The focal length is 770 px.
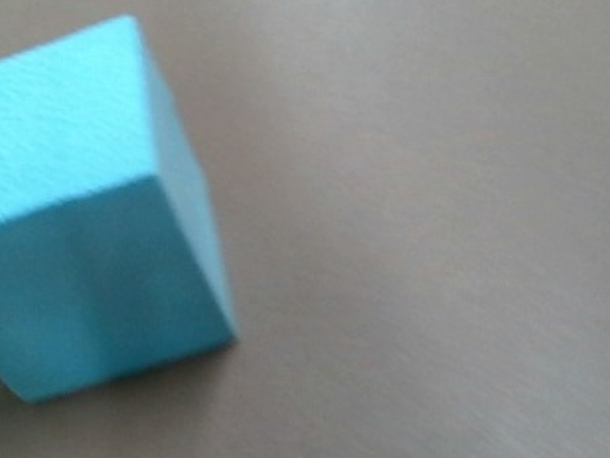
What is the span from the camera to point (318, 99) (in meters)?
0.250

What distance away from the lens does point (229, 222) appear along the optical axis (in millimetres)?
224

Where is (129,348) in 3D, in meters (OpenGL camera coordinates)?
(-0.044, -0.030, -0.188)

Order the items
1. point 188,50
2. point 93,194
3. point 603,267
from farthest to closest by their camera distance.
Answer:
point 188,50, point 603,267, point 93,194

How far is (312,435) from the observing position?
0.178 meters

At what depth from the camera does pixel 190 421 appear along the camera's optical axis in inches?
7.28

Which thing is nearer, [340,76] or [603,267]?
[603,267]

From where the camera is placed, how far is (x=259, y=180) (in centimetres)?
23.3

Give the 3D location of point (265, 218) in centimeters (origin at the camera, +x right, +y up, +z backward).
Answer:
(-1.2, 0.3, -22.3)

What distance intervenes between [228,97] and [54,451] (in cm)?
13.0

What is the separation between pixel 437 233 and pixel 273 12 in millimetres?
121

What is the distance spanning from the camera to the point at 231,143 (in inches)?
9.65

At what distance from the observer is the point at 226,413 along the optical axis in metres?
0.185

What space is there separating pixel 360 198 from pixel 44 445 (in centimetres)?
10.9

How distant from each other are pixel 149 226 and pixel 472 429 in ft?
0.276

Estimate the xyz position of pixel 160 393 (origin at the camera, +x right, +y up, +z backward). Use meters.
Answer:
(-0.037, -0.042, -0.191)

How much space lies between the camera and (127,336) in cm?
18.4

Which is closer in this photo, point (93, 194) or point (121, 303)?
point (93, 194)

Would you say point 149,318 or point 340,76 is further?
point 340,76

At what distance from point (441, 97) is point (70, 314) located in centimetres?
13.1

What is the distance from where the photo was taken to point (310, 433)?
178mm

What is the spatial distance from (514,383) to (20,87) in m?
0.134

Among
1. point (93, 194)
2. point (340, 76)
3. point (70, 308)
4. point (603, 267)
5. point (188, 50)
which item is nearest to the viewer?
point (93, 194)
